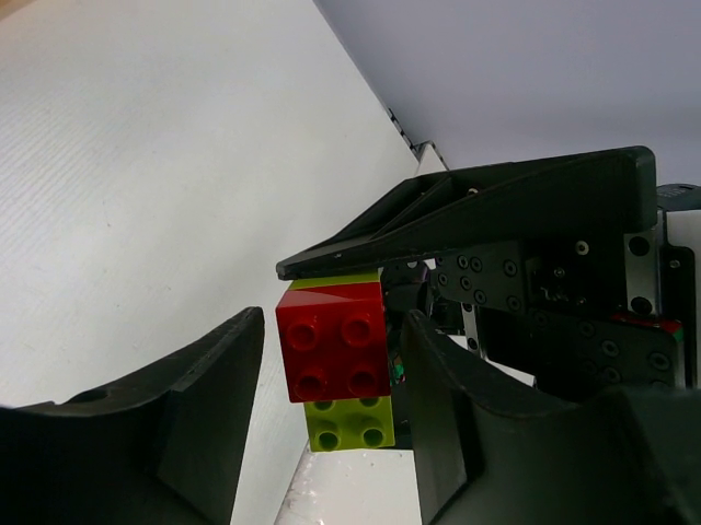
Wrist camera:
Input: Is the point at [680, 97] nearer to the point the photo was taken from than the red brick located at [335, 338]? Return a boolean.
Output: False
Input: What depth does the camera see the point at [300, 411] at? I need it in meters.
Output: 0.460
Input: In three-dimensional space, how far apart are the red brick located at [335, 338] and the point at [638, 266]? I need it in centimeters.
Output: 10.0
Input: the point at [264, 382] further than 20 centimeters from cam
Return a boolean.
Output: True
